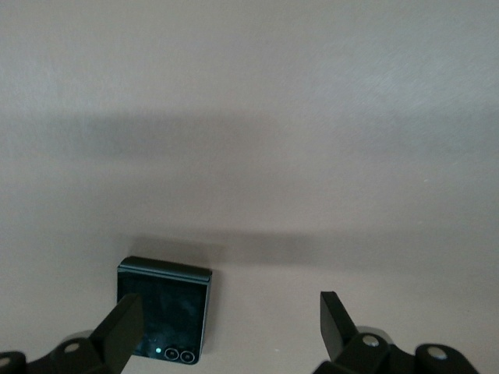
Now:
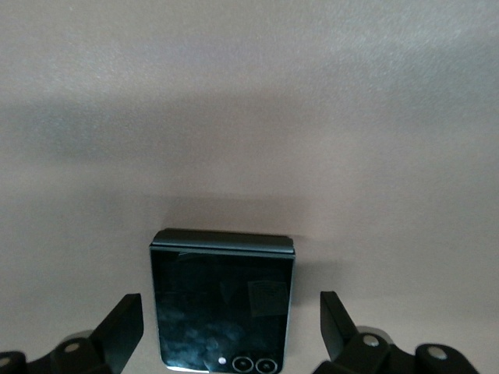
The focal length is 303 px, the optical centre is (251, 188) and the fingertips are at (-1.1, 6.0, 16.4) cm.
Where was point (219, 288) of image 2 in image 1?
[159, 299]
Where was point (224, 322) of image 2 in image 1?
[162, 323]
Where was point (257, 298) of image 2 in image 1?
[184, 308]
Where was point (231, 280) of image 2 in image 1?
[168, 294]
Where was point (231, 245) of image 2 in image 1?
[171, 272]
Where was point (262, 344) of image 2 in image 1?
[185, 341]
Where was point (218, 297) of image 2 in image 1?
[159, 305]
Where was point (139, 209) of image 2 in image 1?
[112, 241]
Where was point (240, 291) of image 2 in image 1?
[173, 302]
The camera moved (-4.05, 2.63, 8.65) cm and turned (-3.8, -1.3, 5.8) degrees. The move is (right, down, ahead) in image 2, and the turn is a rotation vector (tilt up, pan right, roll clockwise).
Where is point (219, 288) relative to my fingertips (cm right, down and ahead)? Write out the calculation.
In image 1: (159, 299)
Lens distortion: small
With the camera's turn undone = (159, 299) rotated by (3.8, 1.3, -5.8) degrees = (179, 284)
Shift in x = 179 - 219 = -40 px
Pixels from centre = 179 - 251 = -72 px
Depth = (focal length · move right - pixels from centre · move ahead) / shift = (303 · (-4.05) - (-72) · 8.65) / (-40) = (-1227.15 - (-622.8)) / (-40) = -604.35 / (-40) = 15.1 cm
Right of the camera = (x - centre x) · depth / focal length = (219 - 251) · 15.1 / 303 = -1.6 cm
Down from the camera = (y - centre y) · depth / focal length = (288 - 188) · 15.1 / 303 = 5.0 cm
From the fingertips = (right, down, depth) - fingertips = (-1.6, 5.0, 15.1) - (-1.1, 6.0, 16.4) = (-0.5, -1.0, -1.3) cm
If I closed now, would that point be between the fingertips? maybe
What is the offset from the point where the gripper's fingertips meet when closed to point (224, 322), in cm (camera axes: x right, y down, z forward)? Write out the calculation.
In image 1: (162, 323)
Lens distortion: small
With the camera's turn undone = (162, 323) rotated by (3.8, 1.3, -5.8) degrees = (184, 306)
Shift in x = 184 - 224 = -40 px
Pixels from centre = 184 - 251 = -67 px
Depth = (focal length · move right - pixels from centre · move ahead) / shift = (303 · (-4.05) - (-67) · 8.65) / (-40) = (-1227.15 - (-579.55)) / (-40) = -647.6 / (-40) = 16.2 cm
Right of the camera = (x - centre x) · depth / focal length = (224 - 251) · 16.2 / 303 = -1.4 cm
Down from the camera = (y - centre y) · depth / focal length = (322 - 188) · 16.2 / 303 = 7.2 cm
From the fingertips = (right, down, depth) - fingertips = (-1.4, 7.2, 16.2) - (-1.1, 6.0, 16.4) = (-0.3, 1.2, -0.2) cm
If I closed now, would that point be between the fingertips? maybe
